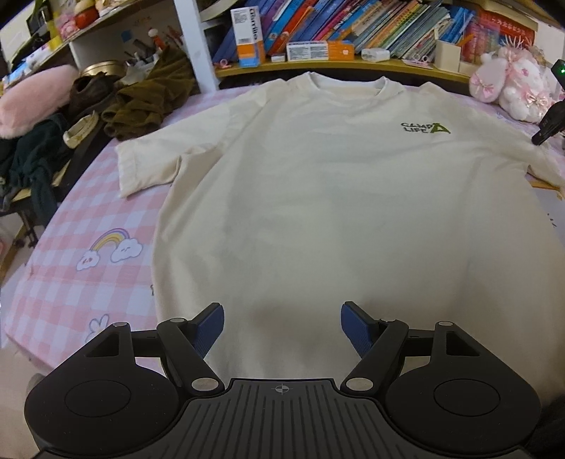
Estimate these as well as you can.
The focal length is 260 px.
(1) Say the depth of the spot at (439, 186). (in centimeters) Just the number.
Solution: 25.3
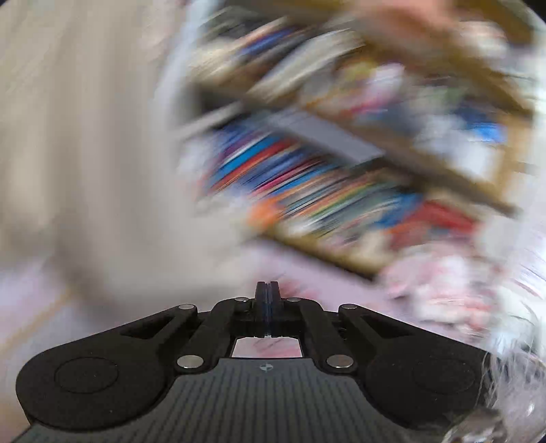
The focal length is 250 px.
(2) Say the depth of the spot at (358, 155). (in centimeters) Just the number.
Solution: 49.3
